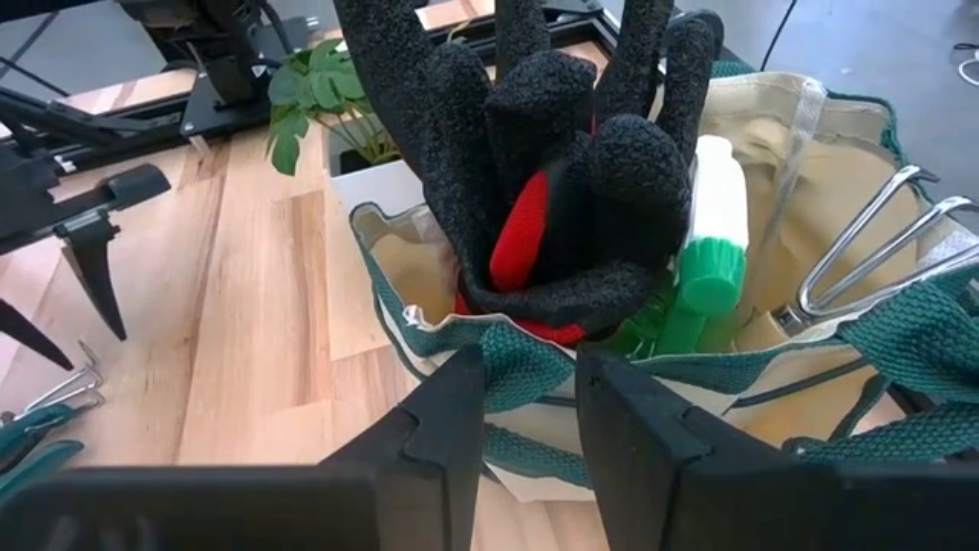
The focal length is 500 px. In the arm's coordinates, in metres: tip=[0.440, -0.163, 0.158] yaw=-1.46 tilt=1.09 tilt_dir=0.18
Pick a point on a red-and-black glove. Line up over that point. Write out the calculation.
Red-and-black glove: pixel (566, 169)
Where the gripper would land: (532, 363)
Gap right in the image ≈ 0.012 m
Gap up in the image ≈ 0.047 m
Image right, in the arm's axes = (cos(yaw), sin(yaw)) = (cos(-1.46), sin(-1.46)) = (0.111, -0.994)
Image up, in the arm's axes = (-sin(yaw), cos(yaw)) = (0.994, 0.111)
Move = gap right × image right + gap up × image up = 0.012 × (0.111, -0.994) + 0.047 × (0.994, 0.111) = (0.048, -0.007) m
New position = tip + move = (0.440, -0.163) + (0.048, -0.007) = (0.488, -0.170) m
Distance to move = √(0.048² + (-0.007)²) = 0.049 m
Lined up before the move (within 0.02 m)? 0.049 ≥ 0.02, so no
